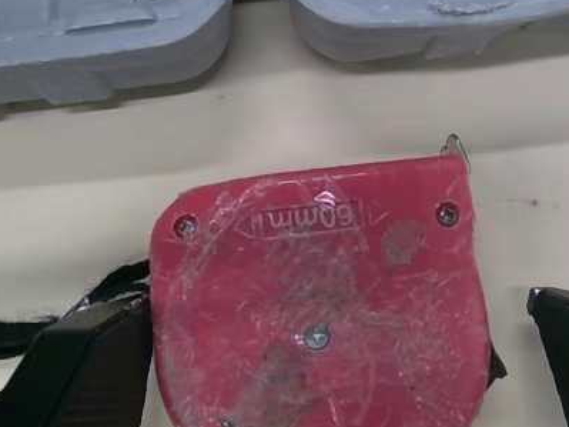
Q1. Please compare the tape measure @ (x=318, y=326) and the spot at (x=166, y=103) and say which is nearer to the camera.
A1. The tape measure @ (x=318, y=326).

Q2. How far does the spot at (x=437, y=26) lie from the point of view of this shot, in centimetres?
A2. Approximately 9.9 centimetres.

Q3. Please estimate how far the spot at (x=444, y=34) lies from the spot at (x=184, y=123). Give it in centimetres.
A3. Approximately 5.3 centimetres.

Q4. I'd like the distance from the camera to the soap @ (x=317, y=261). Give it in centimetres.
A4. I can't find the soap in this picture.

